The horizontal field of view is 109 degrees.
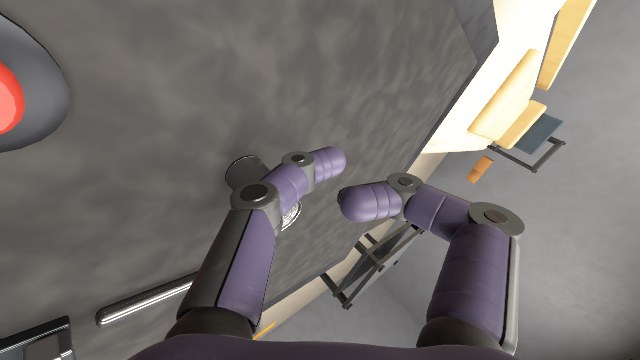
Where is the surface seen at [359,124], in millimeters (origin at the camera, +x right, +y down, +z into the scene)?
(73, -103, 429)

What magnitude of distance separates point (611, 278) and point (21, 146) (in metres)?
7.39

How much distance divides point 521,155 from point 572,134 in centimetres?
83.5

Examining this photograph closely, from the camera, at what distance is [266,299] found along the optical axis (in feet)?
2.28

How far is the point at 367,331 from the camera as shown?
5.97m

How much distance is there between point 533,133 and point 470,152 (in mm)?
2362

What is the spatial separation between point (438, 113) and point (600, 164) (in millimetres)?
6121

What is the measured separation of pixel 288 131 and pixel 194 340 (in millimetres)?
288

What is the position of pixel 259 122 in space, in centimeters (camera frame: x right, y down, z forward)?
(-7.2, -6.8, 27.3)

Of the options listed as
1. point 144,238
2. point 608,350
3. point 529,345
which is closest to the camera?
point 144,238

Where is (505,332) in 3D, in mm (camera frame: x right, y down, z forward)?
(42, 34, 52)

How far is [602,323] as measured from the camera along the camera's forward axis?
4.53m

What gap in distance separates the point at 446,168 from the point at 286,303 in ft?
16.48

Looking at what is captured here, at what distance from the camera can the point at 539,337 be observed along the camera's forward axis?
5.17 meters

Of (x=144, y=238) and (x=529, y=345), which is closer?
(x=144, y=238)

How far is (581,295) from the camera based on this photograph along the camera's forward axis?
467.9 centimetres

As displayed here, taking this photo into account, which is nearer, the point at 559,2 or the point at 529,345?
the point at 559,2

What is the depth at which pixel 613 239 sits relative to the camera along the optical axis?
4.33 metres

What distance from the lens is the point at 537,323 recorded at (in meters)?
5.17

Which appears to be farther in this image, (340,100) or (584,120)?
(584,120)

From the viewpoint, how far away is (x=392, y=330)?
20.680 ft

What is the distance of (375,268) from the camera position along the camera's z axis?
145.4 cm

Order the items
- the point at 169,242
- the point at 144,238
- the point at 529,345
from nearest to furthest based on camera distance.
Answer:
the point at 144,238, the point at 169,242, the point at 529,345
